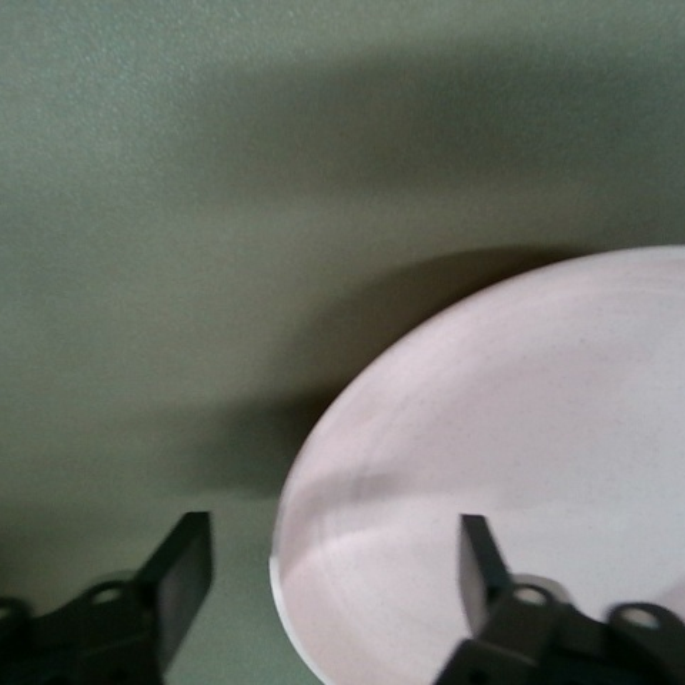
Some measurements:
Relative to the end effector, the pale pink plate at x=578, y=457 falls on the right.
The along-axis distance from the fingertips to the pale pink plate at x=578, y=457 works out to 16 mm.
In the gripper frame, the vertical correction needed to align with the pale pink plate at x=578, y=457 is 26 mm up.
